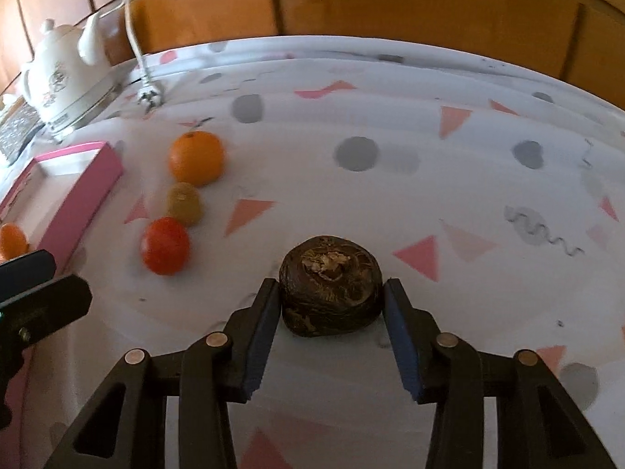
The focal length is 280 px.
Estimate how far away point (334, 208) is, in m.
0.16
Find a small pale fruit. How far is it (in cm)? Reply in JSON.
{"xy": [184, 207], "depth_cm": 14.5}
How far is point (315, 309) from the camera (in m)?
0.10
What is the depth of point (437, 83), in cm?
25.0
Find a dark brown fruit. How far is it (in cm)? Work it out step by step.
Position in the image: (330, 279)
Endpoints: (281, 290), (382, 279)
Size in pixels = √((382 − 281)² + (290 − 279)²) = 102 px
Real size ≈ 4.1 cm
Depth = focal length × real size ÷ size in pixels = 280 × 4.1 ÷ 102 = 11.3 cm
